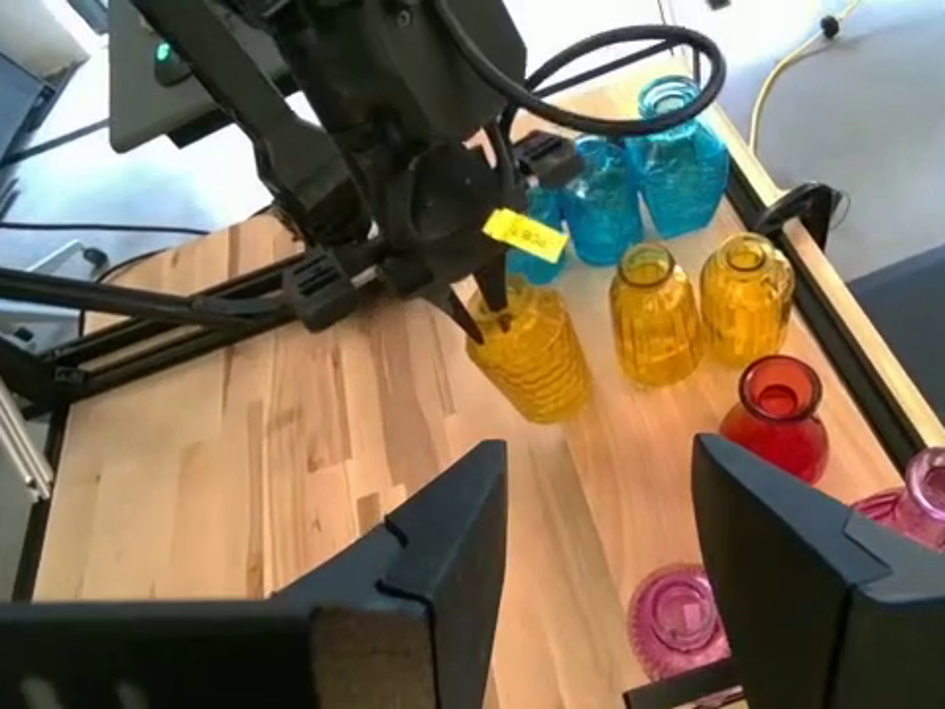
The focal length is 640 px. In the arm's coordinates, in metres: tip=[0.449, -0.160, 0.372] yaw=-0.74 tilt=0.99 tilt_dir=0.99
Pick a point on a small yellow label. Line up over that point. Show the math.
Small yellow label: at (528, 235)
Spot straight below the gripper: (682, 673)
Gap right in the image ≈ -0.042 m
Gap up in the image ≈ 0.166 m
Image right, in the arm's axes = (cos(yaw), sin(yaw)) = (cos(-0.74), sin(-0.74)) = (0.738, -0.674)
Image up, in the arm's axes = (-sin(yaw), cos(yaw)) = (0.674, 0.738)
Move = gap right × image right + gap up × image up = -0.042 × (0.738, -0.674) + 0.166 × (0.674, 0.738) = (0.081, 0.151) m
Target = tip + move = (0.449, -0.160) + (0.081, 0.151) = (0.530, -0.009) m
Length of the move = √(0.081² + 0.151²) = 0.171 m
Lined up before the move (within 0.02 m)? 0.171 ≥ 0.02, so no
